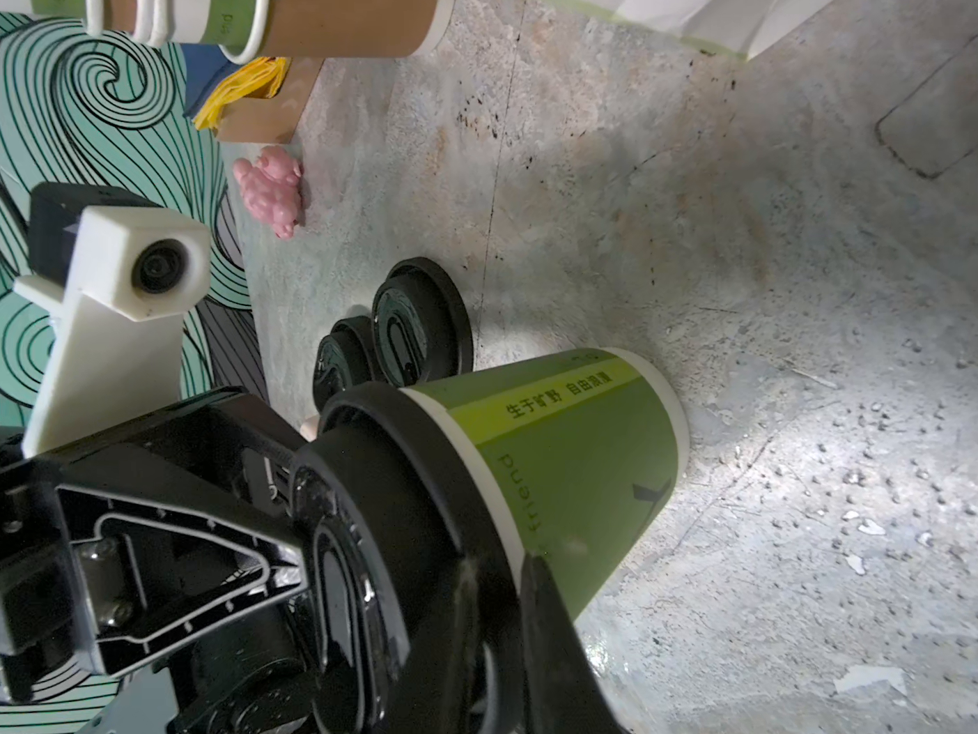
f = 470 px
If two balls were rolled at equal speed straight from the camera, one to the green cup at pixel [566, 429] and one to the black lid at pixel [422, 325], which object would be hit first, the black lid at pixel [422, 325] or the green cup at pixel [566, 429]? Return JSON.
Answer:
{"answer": "the green cup"}
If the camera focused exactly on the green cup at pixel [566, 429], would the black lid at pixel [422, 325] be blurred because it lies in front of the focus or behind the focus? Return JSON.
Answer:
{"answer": "behind the focus"}
